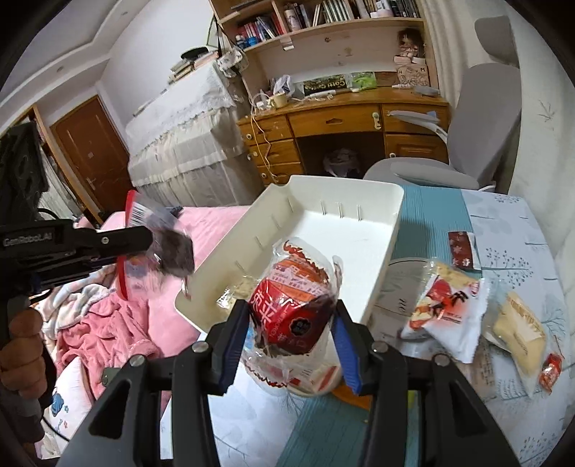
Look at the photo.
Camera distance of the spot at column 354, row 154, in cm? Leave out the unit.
148.5
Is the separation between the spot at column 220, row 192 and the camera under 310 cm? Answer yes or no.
Yes.
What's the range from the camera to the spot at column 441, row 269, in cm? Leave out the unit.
25.1
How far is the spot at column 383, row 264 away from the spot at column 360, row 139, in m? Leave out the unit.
1.506
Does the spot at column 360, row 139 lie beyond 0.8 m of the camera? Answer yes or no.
Yes.
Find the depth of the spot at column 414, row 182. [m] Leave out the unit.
0.433
